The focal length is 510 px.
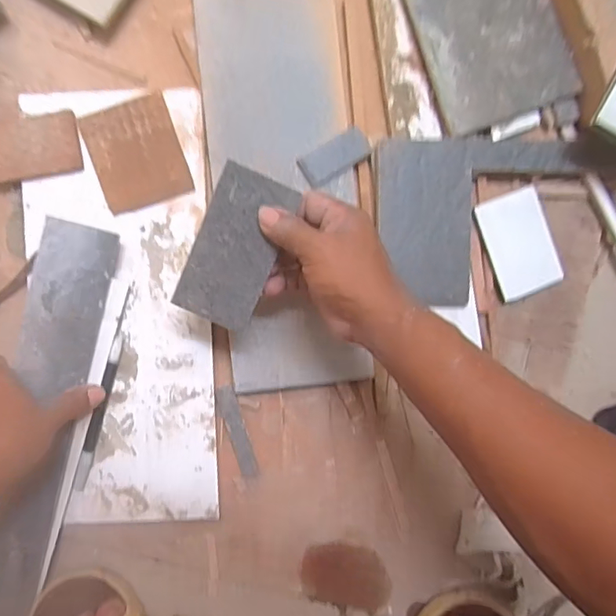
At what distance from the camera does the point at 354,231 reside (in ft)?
1.166

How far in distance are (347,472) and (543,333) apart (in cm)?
23.0

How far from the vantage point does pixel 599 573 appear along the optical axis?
26.0 cm

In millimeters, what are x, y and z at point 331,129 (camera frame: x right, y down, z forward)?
(21, -165, 475)

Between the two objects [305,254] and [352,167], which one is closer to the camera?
[305,254]

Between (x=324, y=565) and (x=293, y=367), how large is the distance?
7.66 inches

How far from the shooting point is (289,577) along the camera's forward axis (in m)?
0.479

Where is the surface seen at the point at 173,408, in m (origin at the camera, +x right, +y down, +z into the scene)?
(-0.126, 0.094, 0.465)

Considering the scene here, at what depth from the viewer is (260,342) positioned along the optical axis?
46.1cm

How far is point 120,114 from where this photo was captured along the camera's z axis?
0.461 meters

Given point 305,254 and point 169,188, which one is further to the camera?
point 169,188

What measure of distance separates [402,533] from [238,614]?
6.90 inches

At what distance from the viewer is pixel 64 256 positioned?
0.434 meters

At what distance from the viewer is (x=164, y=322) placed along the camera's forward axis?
46.5 cm

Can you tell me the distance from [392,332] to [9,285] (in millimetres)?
364

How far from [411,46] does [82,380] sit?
1.405 ft

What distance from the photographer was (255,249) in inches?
15.41

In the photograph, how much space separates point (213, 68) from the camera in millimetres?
474

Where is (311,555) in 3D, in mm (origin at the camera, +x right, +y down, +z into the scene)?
(3, 237, 479)

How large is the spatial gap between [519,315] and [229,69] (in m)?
0.358
